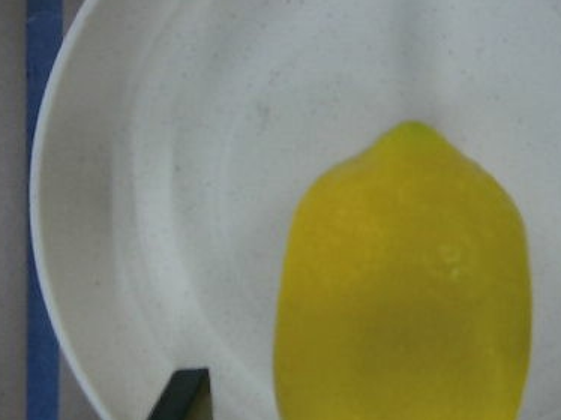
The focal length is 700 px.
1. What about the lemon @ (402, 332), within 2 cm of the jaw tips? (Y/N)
N.
